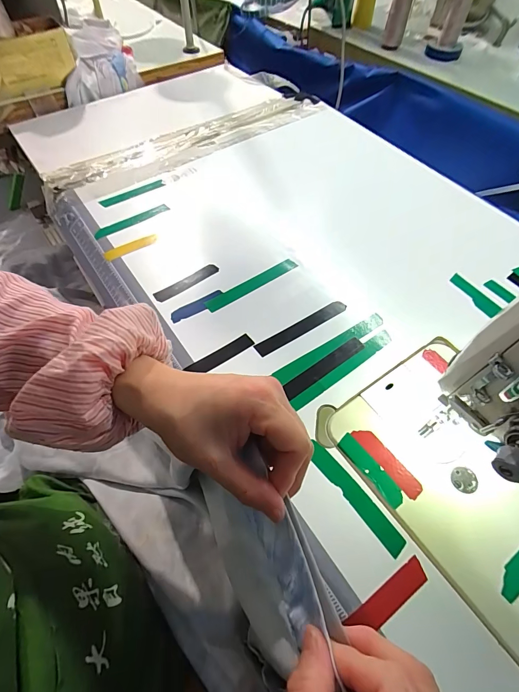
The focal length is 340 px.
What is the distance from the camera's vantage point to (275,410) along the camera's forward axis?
0.19m

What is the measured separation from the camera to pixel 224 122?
0.61 meters

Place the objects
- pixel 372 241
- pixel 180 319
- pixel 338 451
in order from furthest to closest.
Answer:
pixel 372 241 > pixel 180 319 > pixel 338 451

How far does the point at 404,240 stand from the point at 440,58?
0.46m

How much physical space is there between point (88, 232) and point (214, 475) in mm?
413

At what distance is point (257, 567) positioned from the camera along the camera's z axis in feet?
0.71

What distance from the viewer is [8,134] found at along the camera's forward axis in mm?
645

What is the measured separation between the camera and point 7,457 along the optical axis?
55.1 cm

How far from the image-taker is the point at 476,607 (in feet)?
0.81

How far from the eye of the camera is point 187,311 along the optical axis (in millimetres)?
393

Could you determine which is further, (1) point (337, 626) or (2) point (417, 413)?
(2) point (417, 413)

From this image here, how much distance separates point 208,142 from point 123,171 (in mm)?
158

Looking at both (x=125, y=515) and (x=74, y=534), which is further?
(x=125, y=515)

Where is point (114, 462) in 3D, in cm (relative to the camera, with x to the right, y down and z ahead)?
(-20.1, 16.4, 45.3)

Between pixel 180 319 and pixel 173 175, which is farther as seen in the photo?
pixel 173 175

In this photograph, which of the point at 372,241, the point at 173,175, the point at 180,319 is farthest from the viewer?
the point at 372,241

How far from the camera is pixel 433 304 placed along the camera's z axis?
0.62m

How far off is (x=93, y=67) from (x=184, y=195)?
1.250 feet

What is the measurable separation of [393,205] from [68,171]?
1.804 feet

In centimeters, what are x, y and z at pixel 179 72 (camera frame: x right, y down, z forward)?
(-17.0, -57.3, 73.5)

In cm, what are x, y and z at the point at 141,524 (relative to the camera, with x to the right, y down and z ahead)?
(-14.6, 22.2, 40.0)

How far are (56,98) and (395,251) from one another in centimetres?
71.2

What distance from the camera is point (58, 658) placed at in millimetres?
216
